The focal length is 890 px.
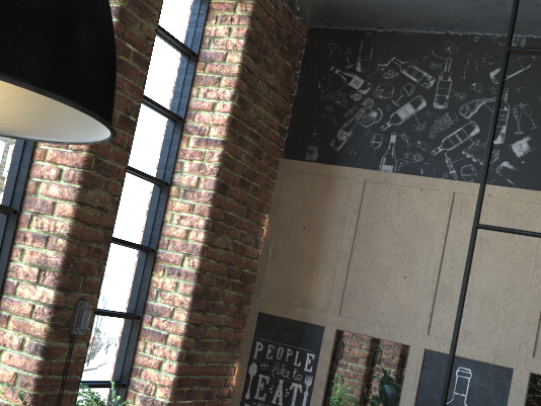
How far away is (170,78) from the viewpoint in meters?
4.44

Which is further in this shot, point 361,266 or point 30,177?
point 361,266

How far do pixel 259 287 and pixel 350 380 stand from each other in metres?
0.70

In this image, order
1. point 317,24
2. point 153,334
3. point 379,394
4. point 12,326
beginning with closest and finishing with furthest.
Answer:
point 12,326
point 153,334
point 379,394
point 317,24

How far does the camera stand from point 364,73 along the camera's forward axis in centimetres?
516

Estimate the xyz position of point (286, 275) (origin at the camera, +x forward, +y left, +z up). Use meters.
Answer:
(5.09, -0.08, -0.40)

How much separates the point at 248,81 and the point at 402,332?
4.98 ft

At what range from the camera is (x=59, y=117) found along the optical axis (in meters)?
1.27

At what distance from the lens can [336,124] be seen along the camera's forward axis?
16.9ft

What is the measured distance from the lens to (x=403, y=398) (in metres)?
4.77

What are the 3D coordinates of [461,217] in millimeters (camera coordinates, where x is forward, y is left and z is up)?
(4845, -952, -70)

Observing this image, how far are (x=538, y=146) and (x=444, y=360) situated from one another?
3.84 ft

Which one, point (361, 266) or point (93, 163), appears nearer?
point (93, 163)

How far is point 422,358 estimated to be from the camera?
4.78 m

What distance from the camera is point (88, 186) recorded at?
3.32m

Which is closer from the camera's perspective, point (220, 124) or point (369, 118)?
point (220, 124)

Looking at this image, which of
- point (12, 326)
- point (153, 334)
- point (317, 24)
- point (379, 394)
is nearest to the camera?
point (12, 326)

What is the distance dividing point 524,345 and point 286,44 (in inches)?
77.1

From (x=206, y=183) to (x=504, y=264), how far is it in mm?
1528

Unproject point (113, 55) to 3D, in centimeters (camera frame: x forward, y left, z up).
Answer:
(107, 19, 18)

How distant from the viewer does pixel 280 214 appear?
5.16 meters

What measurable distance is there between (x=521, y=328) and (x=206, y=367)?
153cm

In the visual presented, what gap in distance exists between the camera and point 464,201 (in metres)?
4.85
